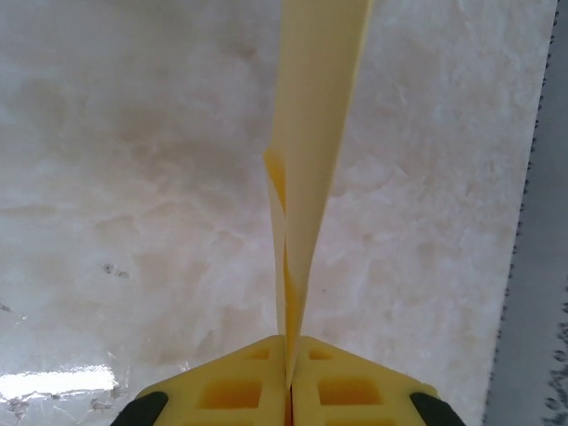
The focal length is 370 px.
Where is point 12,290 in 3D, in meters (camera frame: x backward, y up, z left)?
(-0.175, -0.037, 0.131)

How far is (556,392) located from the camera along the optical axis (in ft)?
1.392

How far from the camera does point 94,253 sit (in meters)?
0.193

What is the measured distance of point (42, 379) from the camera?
185 millimetres

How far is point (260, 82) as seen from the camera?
9.29 inches

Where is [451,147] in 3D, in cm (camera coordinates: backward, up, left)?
(-35.2, 6.4, -16.3)

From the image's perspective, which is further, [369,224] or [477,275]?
[477,275]

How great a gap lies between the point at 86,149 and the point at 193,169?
5.7 cm

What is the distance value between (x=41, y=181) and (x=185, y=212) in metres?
0.074

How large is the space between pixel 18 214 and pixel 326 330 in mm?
216

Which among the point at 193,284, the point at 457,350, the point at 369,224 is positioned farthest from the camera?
the point at 457,350

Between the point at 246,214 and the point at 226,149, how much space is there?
1.71 inches

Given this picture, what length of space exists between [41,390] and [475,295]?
1.320 feet

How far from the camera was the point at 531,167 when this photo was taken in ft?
1.456

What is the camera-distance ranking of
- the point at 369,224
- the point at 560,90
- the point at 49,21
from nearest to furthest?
the point at 49,21 → the point at 369,224 → the point at 560,90

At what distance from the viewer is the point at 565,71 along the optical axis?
18.11 inches

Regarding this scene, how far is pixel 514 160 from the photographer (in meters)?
0.421

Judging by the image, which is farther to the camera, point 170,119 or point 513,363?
point 513,363

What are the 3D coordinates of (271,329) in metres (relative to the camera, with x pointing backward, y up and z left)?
(-0.258, -0.083, 0.009)

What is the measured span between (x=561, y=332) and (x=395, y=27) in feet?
1.329

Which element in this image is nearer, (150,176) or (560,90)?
(150,176)

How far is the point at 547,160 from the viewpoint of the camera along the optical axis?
1.493ft

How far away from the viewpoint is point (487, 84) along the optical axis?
1.235ft
